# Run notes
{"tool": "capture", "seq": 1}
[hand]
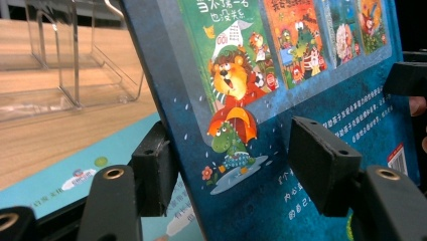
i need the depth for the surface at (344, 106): 138 mm from the camera.
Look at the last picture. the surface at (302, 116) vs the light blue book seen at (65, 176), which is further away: Looks like the light blue book seen at (65, 176).
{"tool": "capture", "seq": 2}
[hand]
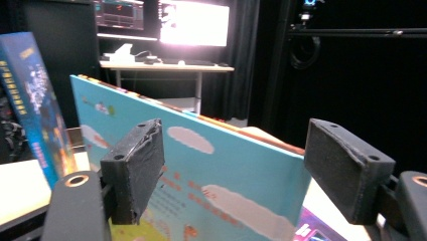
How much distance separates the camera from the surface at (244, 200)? About 142 mm.
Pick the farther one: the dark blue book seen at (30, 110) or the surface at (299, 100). The surface at (299, 100), by depth.
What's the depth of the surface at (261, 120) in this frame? Around 1802 mm.
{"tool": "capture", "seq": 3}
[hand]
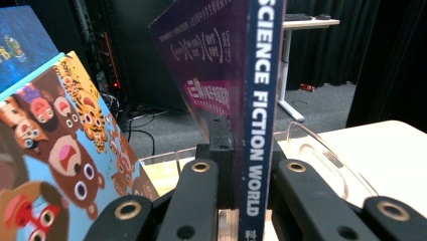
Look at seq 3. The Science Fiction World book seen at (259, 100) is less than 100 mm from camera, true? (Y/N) Y
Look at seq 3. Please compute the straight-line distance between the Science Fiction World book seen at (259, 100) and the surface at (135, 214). Best guess: 44 mm.
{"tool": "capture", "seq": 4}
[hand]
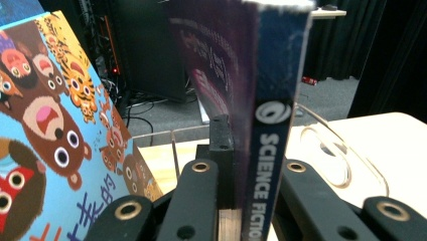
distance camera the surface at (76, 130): The camera is 146 mm from the surface at (76, 130).
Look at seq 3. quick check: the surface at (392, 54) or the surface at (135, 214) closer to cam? It looks like the surface at (135, 214) is nearer.
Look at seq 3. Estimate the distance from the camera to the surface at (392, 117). About 1355 mm from the camera.
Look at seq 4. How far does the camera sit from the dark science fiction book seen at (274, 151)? Close to 52 mm.
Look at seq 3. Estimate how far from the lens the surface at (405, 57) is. That's 1159 mm.
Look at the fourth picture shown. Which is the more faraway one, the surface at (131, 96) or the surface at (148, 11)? I think the surface at (131, 96).
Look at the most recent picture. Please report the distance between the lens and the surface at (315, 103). 1930 mm.
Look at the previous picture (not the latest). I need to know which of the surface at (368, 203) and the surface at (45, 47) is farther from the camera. The surface at (45, 47) is more distant.
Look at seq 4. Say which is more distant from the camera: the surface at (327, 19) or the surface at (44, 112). Farther: the surface at (327, 19)
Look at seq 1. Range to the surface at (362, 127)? 152 mm, roughly.
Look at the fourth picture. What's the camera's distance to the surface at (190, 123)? Somewhere near 1651 mm.
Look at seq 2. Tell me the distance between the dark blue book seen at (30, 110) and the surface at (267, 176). Estimated: 221 mm.
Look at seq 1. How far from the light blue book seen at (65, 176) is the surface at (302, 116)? They're about 174 mm apart.
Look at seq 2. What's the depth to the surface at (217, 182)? It's about 152 mm away.
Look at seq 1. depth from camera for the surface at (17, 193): The camera is 151 mm from the surface at (17, 193).
